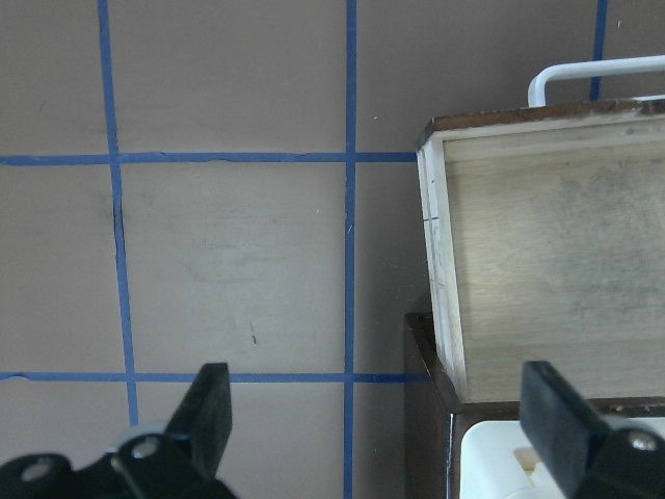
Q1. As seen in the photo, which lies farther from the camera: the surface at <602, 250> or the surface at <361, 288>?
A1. surface at <361, 288>

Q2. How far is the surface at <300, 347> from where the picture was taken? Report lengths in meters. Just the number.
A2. 0.524

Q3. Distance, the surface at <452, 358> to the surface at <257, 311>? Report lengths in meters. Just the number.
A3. 0.236

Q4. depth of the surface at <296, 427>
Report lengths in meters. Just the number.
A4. 0.540

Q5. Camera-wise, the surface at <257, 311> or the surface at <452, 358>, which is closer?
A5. surface at <452, 358>

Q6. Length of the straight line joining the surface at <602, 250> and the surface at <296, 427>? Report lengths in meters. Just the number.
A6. 0.359

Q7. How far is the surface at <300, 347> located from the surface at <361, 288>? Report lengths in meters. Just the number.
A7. 0.092

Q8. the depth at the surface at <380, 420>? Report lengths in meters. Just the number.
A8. 0.537

